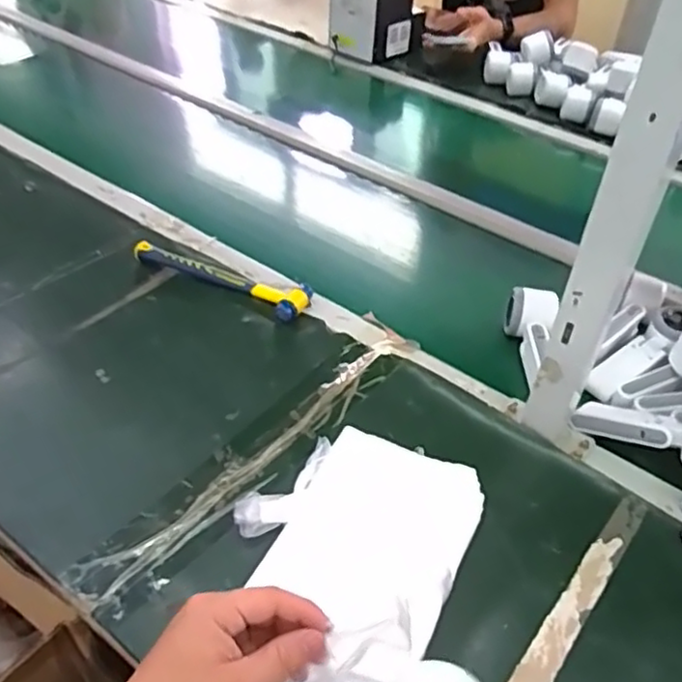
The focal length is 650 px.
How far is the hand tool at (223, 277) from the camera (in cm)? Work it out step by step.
Edges: (134, 254), (310, 304)
Real span across the line of sight ≈ 22.9 cm
Span in pixels = √((310 - 134)² + (304 - 254)²) = 183 px
Depth = focal length · real span / span in pixels = 650 · 22.9 / 183 = 81.3 cm
